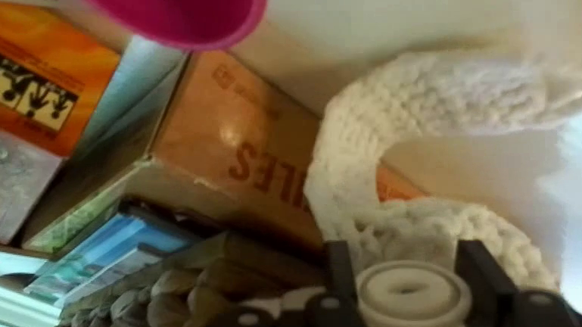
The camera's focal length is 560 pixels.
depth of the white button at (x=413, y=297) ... 15 centimeters
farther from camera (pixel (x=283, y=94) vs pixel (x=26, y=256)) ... pixel (x=26, y=256)
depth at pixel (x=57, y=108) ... 21 centimeters
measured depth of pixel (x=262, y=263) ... 20 centimeters
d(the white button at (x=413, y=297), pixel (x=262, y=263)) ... 7 centimeters
